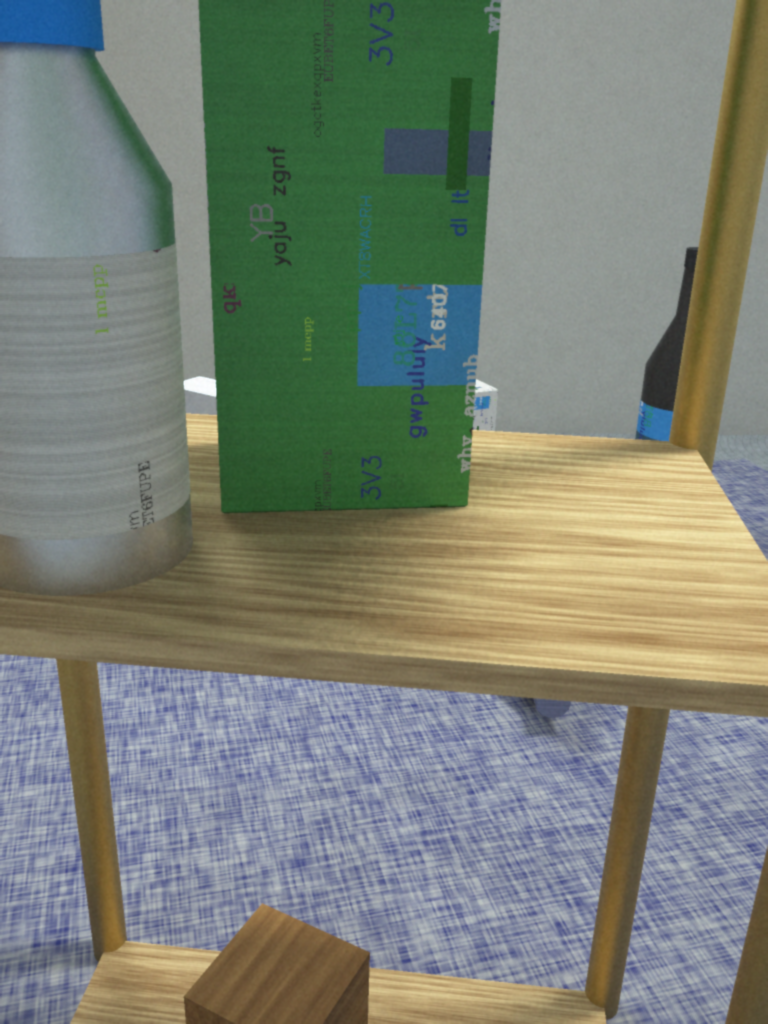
Operator: quick check: pixel (620, 594) or pixel (116, 977) closer to cam?
Robot: pixel (620, 594)
Operator: quick check: pixel (23, 523) or pixel (134, 42) closer to cam?
Robot: pixel (23, 523)
Operator: quick check: pixel (235, 387) or pixel (7, 661) closer to cam?
Robot: pixel (235, 387)
Operator: If I'm looking through this camera, how far away is pixel (363, 473) in centimetres? Round it. Leave out the unit.
Robot: 28
